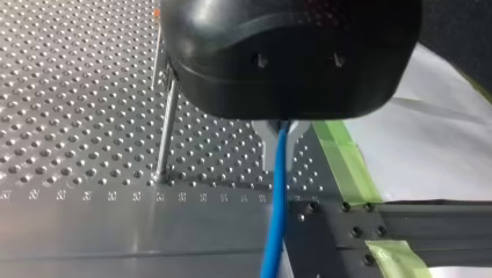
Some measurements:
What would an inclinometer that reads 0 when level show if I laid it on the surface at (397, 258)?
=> 5 deg
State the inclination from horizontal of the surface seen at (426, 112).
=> 1 deg
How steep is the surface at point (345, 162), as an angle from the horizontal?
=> 0 deg
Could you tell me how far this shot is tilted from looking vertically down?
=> 48 deg
